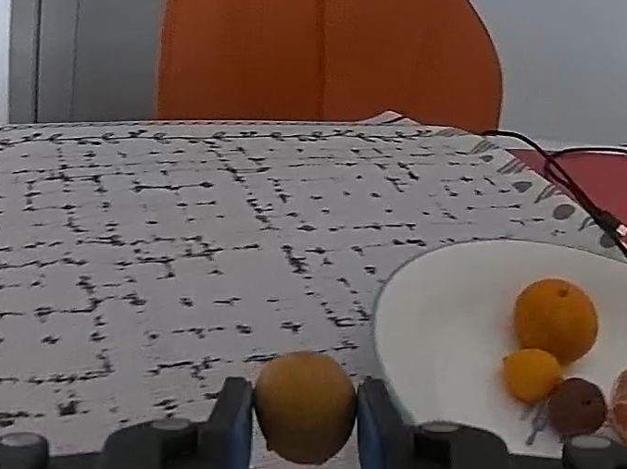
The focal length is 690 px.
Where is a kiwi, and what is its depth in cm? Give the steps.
Position in the image: (302, 392)
Edges: (304, 352), (304, 463)
Size in the image = 463 - 352 = 111 px
Physical size ≈ 2.3 cm
Distance = focal length * physical size / size in the image = 690 * 2.3 / 111 = 14.3 cm
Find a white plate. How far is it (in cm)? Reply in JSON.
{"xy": [445, 334], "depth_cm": 30.1}
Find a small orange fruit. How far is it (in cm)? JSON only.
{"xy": [554, 314], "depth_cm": 30.1}
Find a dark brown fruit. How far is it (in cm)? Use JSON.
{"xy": [574, 409], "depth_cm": 26.1}
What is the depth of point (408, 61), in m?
0.869
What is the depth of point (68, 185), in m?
0.398
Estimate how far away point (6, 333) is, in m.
0.271
